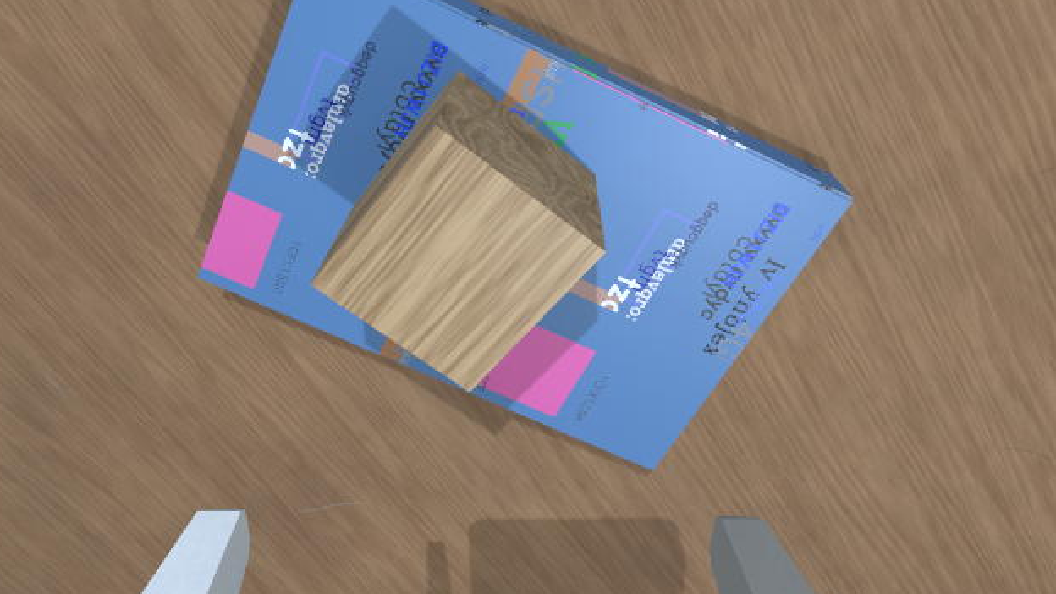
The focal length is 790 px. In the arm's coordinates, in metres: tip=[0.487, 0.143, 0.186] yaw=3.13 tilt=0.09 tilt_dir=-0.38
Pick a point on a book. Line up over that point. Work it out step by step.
Book: pixel (647, 151)
Going straight down, the gripper lands at: (509, 241)
Error right in the picture ≈ 0.038 m
Error up in the picture ≈ 0.006 m
Picture right, in the arm's axes = (cos(yaw), sin(yaw)) = (cos(3.13), sin(3.13)) = (-1.000, 0.012)
Picture up, in the arm's axes = (-sin(yaw), cos(yaw)) = (-0.012, -1.000)
Move = error right * picture right + error up * picture up = 0.038 * (-1.000, 0.012) + 0.006 * (-0.012, -1.000) = (-0.038, -0.006) m
Target = tip + move = (0.487, 0.143) + (-0.038, -0.006) = (0.449, 0.137) m
Distance to move = sqrt((-0.038)^2 + (-0.006)^2) = 0.038 m
Already lined up (within 0.02 m)? 0.038 >= 0.02, so no
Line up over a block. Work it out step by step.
Block: pixel (466, 236)
Going straight down, the gripper lands at: (509, 241)
Error right in the picture ≈ -0.011 m
Error up in the picture ≈ 0.001 m
Picture right, in the arm's axes = (cos(yaw), sin(yaw)) = (cos(3.13), sin(3.13)) = (-1.000, 0.012)
Picture up, in the arm's axes = (-sin(yaw), cos(yaw)) = (-0.012, -1.000)
Move = error right * picture right + error up * picture up = -0.011 * (-1.000, 0.012) + 0.001 * (-0.012, -1.000) = (0.011, -0.001) m
Target = tip + move = (0.487, 0.143) + (0.011, -0.001) = (0.498, 0.142) m
Distance to move = sqrt(0.011^2 + (-0.001)^2) = 0.011 m
Already lined up (within 0.02 m)? 0.011 < 0.02, so yes
